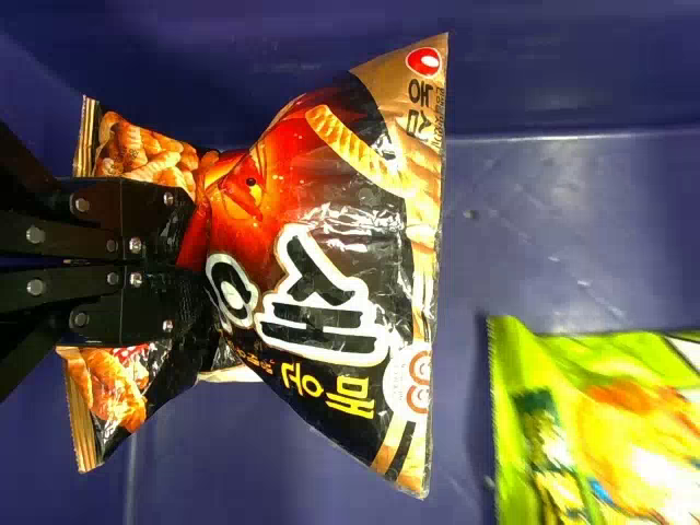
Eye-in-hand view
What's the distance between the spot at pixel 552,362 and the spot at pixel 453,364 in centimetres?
5 cm
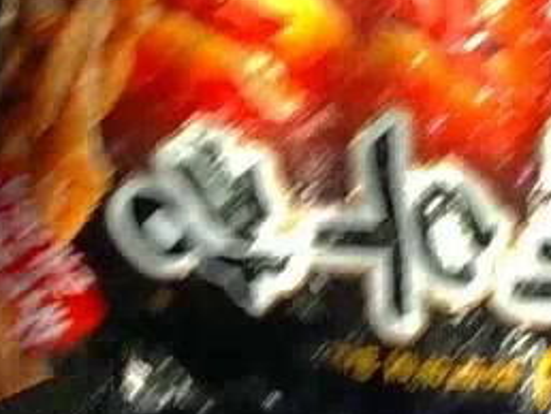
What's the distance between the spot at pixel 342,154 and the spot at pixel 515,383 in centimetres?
6 cm
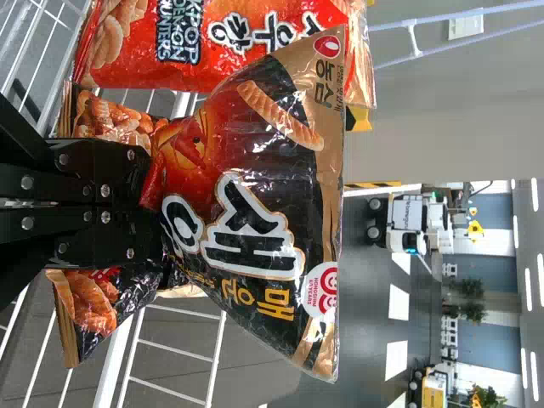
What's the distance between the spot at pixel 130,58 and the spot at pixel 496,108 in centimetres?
133 cm
